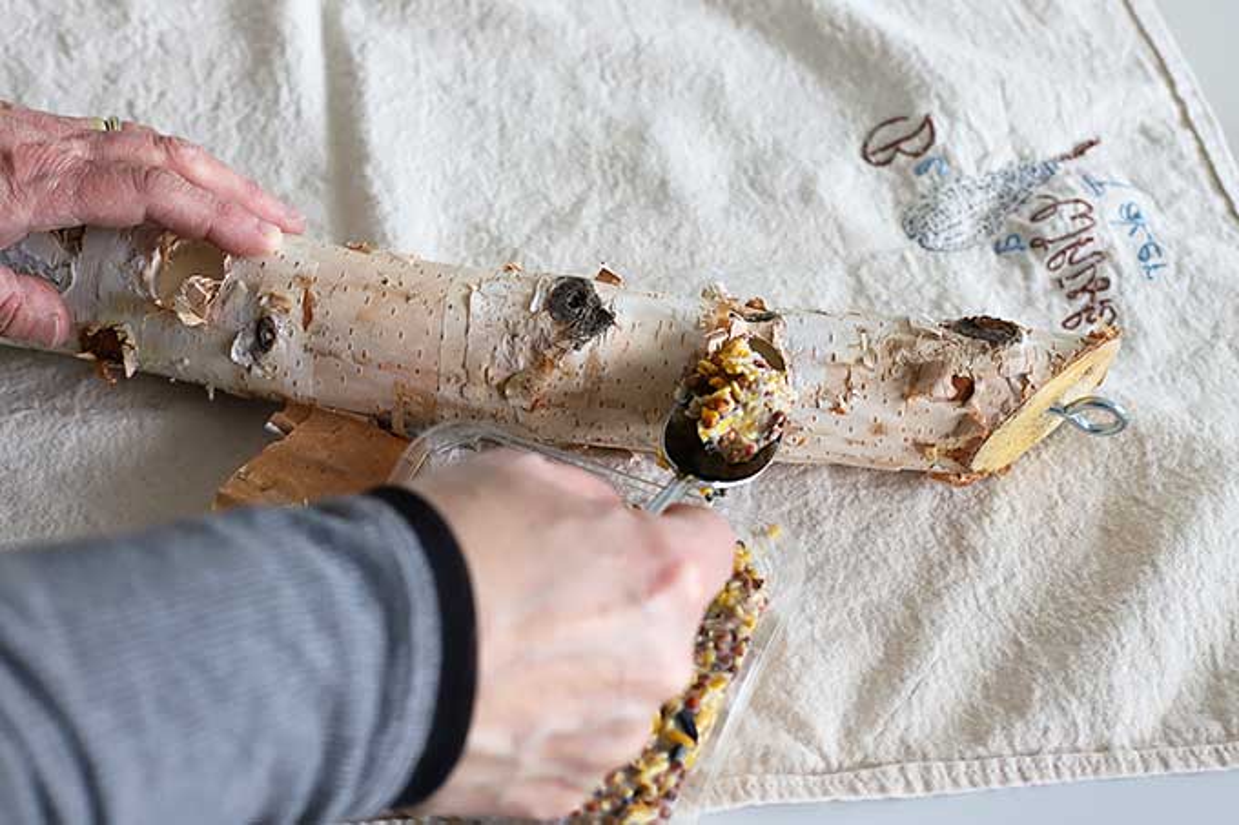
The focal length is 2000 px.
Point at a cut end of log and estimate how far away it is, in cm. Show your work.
Location: (1041, 403)
Edge pixels: (970, 478), (1119, 334)
Size in the image = √((1119 - 970)² + (478 - 334)²) = 207 px
Actual size ≈ 6.9 cm
Depth = focal length · actual size / size in the image = 2000 · 6.9 / 207 = 66.7 cm
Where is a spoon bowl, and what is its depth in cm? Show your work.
Location: (704, 458)
Edge pixels: (656, 512), (782, 356)
Size in the image = √((782 - 656)² + (512 - 356)²) = 201 px
Actual size ≈ 6.3 cm
Depth = focal length · actual size / size in the image = 2000 · 6.3 / 201 = 62.7 cm
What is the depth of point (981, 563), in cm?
66.8
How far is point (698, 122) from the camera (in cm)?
78.8
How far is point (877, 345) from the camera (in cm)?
64.6
